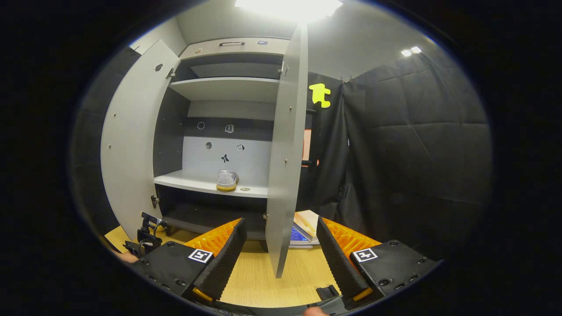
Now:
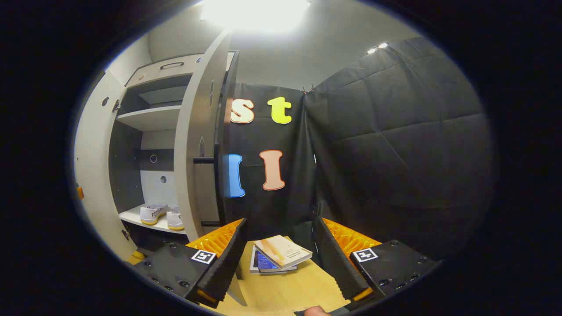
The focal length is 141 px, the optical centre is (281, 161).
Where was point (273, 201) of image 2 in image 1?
[307, 177]
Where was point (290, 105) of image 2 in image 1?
[329, 92]
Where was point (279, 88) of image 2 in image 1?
[319, 76]
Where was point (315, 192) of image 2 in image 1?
[345, 174]
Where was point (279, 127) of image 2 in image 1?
[319, 111]
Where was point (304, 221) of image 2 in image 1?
[330, 202]
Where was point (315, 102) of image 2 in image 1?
[352, 91]
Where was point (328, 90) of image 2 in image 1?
[366, 82]
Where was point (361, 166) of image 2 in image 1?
[390, 152]
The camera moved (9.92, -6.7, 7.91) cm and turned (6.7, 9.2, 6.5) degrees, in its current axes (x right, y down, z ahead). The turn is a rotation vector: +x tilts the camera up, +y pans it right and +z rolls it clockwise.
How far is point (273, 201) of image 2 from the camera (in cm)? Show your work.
Same point in image 1: (307, 177)
Lens distortion: too large to triangulate
Depth ≈ 96.2 cm
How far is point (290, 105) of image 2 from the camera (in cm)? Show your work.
Same point in image 1: (329, 92)
Lens distortion: too large to triangulate
Depth ≈ 106.4 cm
